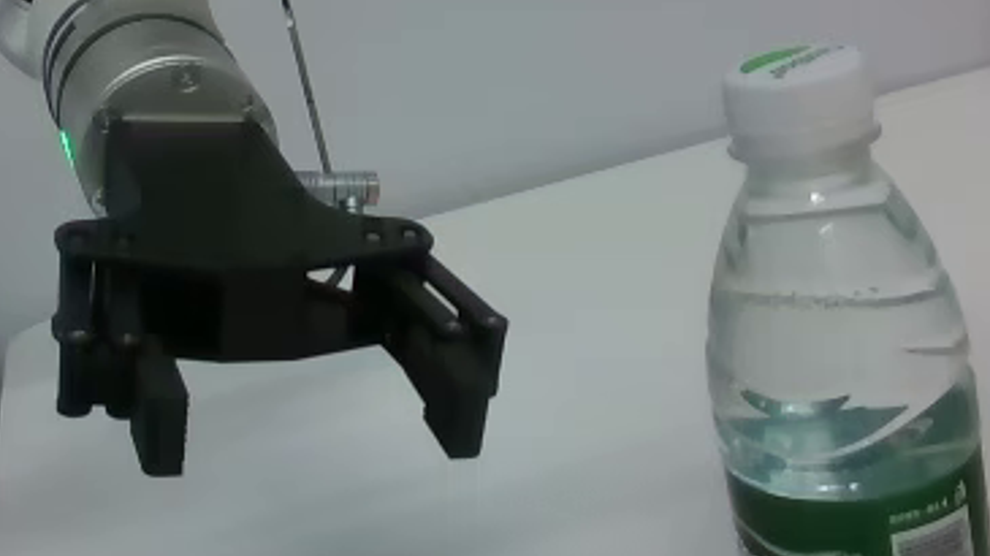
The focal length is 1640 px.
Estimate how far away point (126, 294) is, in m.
0.398
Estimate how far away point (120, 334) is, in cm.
38.6
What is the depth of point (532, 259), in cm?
83.2
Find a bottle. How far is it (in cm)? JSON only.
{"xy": [836, 343], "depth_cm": 37.1}
